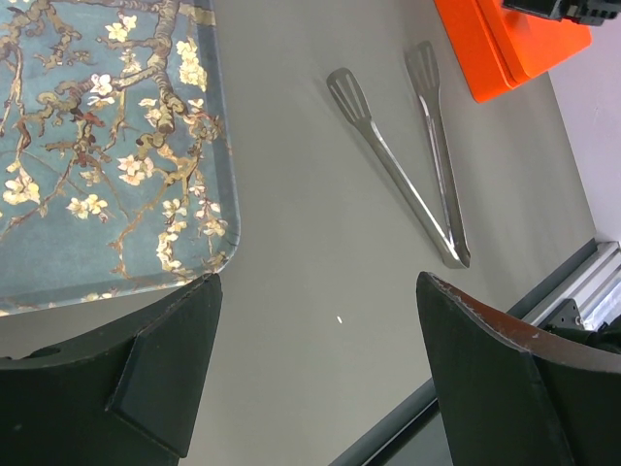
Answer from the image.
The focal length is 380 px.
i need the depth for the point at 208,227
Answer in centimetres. Maybe 31.9cm.
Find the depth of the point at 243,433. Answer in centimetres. It's about 32.0cm away.
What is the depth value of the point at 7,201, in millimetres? Estimated at 251mm.
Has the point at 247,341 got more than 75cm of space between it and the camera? no
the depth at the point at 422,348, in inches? About 17.1in.
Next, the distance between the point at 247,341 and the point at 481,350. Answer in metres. It's about 0.268m.
